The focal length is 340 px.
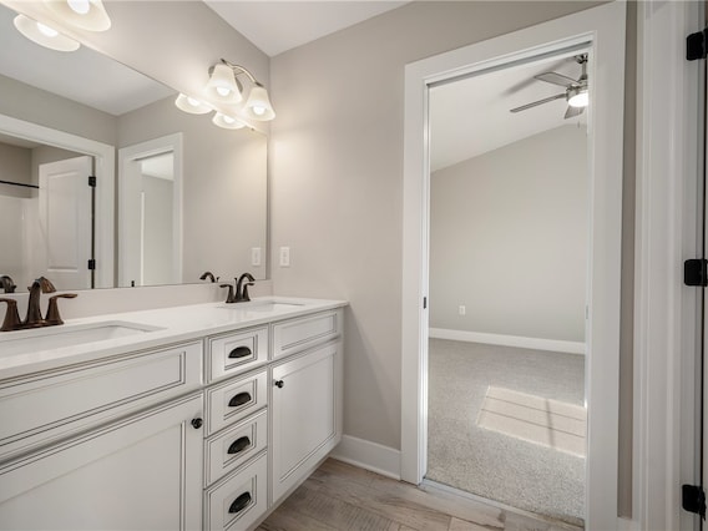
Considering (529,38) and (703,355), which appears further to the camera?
(529,38)

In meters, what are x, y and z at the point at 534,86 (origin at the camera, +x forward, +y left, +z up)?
(3.18, -1.63, 1.63)

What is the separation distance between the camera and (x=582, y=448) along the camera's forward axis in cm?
212

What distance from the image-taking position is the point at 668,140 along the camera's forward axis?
1.22m

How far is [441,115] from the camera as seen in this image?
3.42 meters

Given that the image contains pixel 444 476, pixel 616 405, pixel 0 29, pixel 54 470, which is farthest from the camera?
pixel 444 476

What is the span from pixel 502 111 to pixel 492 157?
118 cm

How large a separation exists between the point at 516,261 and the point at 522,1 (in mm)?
3594

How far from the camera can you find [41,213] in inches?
45.1

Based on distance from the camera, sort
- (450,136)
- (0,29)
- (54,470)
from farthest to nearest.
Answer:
(450,136), (0,29), (54,470)

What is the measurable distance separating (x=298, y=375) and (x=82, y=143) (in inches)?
51.0

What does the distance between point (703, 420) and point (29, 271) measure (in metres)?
2.31

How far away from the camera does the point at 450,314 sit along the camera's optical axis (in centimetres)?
507

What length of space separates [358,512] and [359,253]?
1228mm

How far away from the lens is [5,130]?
41.7 inches

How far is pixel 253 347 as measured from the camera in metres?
1.29

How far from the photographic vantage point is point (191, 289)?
5.67 feet

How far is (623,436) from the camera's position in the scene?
1386 millimetres

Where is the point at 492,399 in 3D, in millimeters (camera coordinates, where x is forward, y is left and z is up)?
(2832, -1121, -1088)

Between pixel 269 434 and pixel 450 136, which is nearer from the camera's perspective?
pixel 269 434

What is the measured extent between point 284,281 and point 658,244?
1.76 m

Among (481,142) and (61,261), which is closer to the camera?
(61,261)

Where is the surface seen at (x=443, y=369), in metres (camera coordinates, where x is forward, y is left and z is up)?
(3.61, -0.92, -1.09)
